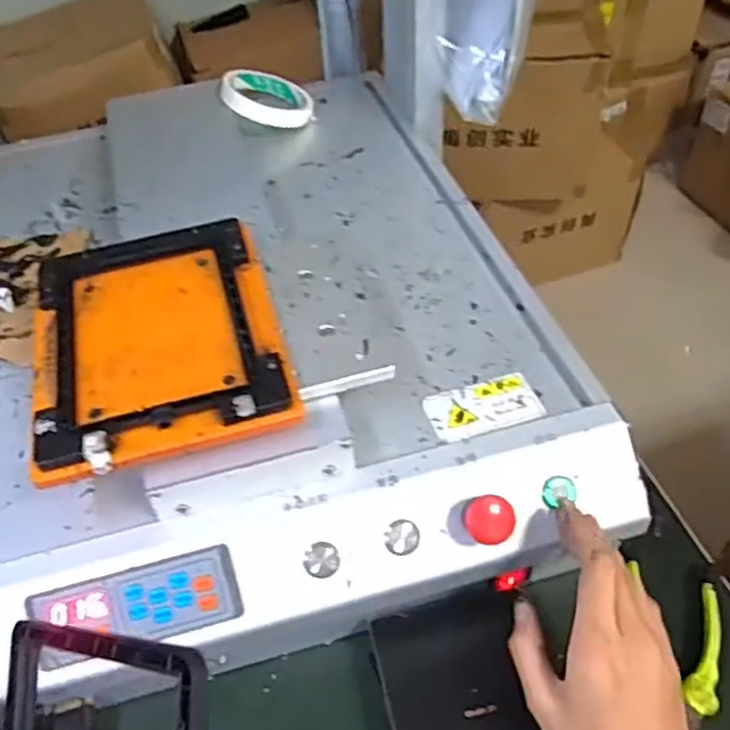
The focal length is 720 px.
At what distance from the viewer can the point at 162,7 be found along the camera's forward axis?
78.48 inches

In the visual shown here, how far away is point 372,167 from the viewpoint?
68.5cm

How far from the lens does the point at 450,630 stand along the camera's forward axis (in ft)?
1.506

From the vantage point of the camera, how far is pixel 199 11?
80.16 inches

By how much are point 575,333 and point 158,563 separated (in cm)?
157.2

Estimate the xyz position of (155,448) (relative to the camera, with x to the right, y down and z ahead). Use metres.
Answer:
(-0.116, 0.046, 0.392)

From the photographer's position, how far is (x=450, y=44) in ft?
2.176

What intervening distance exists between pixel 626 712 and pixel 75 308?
1.324 feet

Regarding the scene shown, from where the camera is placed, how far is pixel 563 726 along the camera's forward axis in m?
0.365

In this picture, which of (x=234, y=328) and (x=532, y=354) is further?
(x=532, y=354)

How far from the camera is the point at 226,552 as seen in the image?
1.337 ft

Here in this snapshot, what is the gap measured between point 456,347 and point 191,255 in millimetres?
196

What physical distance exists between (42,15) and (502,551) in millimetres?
1967

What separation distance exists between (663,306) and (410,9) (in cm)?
133.6

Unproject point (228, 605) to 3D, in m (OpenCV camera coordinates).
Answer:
(-0.079, 0.139, 0.405)

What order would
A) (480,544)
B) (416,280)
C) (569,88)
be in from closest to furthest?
(480,544) → (416,280) → (569,88)

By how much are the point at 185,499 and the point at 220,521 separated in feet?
0.080

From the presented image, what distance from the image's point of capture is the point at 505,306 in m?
0.533

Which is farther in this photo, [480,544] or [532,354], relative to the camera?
[532,354]

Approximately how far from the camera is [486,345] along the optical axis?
1.653 ft

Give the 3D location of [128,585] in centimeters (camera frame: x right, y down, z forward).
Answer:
(-13.5, 12.6, 39.8)

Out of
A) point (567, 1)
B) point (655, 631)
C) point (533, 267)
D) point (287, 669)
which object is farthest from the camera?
point (533, 267)
